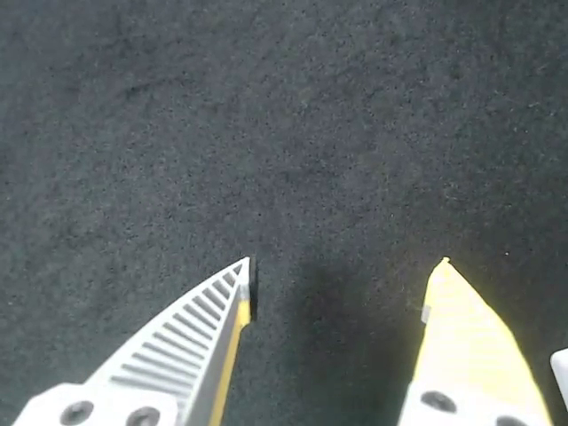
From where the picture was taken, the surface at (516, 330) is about 154 mm away.
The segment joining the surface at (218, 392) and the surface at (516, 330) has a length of 122 mm.
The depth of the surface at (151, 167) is 163 mm.
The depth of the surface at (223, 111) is 163 mm.
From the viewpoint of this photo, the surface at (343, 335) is 156 mm away.
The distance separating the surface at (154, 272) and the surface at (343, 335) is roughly 78 mm.
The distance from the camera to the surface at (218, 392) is 91 mm.
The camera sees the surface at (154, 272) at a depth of 160 mm.
